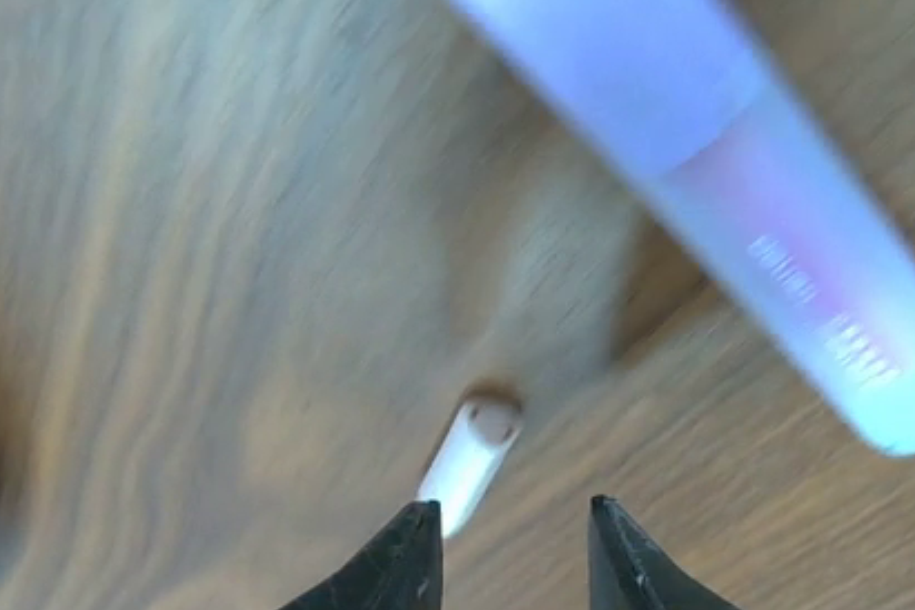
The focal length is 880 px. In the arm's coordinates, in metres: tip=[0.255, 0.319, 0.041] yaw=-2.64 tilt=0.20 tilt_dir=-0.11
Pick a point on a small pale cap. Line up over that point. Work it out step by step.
Small pale cap: at (466, 461)
Going straight down, the gripper lands at: (538, 412)
Error right in the picture ≈ -0.013 m
Error up in the picture ≈ -0.010 m
Picture right, in the arm's axes = (cos(yaw), sin(yaw)) = (cos(-2.64), sin(-2.64)) = (-0.877, -0.481)
Picture up, in the arm's axes = (-sin(yaw), cos(yaw)) = (0.481, -0.877)
Move = error right × picture right + error up × picture up = -0.013 × (-0.877, -0.481) + (-0.010) × (0.481, -0.877) = (0.007, 0.015) m
Target = tip + move = (0.255, 0.319) + (0.007, 0.015) = (0.262, 0.334) m
Distance to move = √(0.007² + 0.015²) = 0.017 m
Lined up before moving (within 0.02 m)? 0.017 < 0.02, so yes
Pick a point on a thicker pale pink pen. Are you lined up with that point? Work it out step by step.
Thicker pale pink pen: at (704, 139)
Going straight down, the gripper lands at: (538, 412)
Error right in the picture ≈ 0.023 m
Error up in the picture ≈ 0.067 m
Picture right, in the arm's axes = (cos(yaw), sin(yaw)) = (cos(-2.64), sin(-2.64)) = (-0.877, -0.481)
Picture up, in the arm's axes = (-sin(yaw), cos(yaw)) = (0.481, -0.877)
Move = error right × picture right + error up × picture up = 0.023 × (-0.877, -0.481) + 0.067 × (0.481, -0.877) = (0.012, -0.070) m
Target = tip + move = (0.255, 0.319) + (0.012, -0.070) = (0.267, 0.249) m
Distance to move = √(0.012² + (-0.070)²) = 0.071 m
Lined up (within 0.02 m)? 0.071 ≥ 0.02, so no
